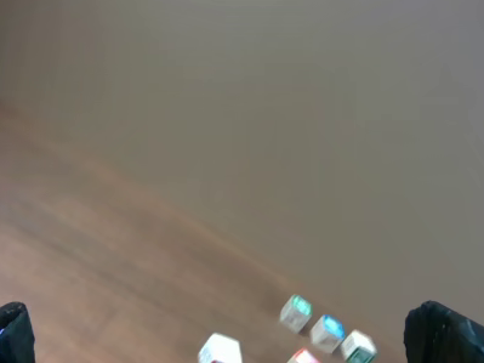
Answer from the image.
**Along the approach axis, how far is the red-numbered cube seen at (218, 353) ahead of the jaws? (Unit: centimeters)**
19.0

